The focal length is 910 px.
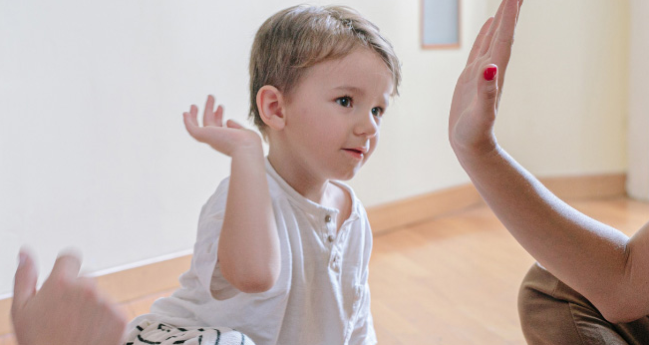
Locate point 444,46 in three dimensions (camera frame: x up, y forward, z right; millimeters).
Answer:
(517, 3772, 490)

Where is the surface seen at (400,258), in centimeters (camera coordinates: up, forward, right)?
(-29, 304, 25)

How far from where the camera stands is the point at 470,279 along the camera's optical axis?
2.76 m

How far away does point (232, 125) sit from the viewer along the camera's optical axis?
1228mm

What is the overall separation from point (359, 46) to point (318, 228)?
0.90ft

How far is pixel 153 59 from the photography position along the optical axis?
2.48m

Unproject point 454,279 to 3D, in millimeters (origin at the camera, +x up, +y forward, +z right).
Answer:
(-322, 2755, 389)

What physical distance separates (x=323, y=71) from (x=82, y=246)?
4.00ft

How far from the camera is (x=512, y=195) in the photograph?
1.17m

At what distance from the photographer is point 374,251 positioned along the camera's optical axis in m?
3.12

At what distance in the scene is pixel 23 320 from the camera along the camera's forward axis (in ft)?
2.30

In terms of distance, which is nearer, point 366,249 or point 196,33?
point 366,249

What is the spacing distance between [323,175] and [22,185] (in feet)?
3.58

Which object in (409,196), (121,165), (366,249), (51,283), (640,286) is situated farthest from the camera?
(409,196)

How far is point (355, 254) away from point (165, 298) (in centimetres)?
29

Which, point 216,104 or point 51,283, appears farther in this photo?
point 216,104

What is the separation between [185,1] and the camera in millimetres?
2565

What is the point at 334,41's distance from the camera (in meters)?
1.34

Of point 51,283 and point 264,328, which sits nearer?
point 51,283

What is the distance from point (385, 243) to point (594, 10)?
172cm

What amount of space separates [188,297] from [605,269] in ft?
1.88

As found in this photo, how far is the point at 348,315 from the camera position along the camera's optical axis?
54.1 inches

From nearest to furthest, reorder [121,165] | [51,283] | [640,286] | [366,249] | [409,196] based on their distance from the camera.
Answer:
[51,283], [640,286], [366,249], [121,165], [409,196]
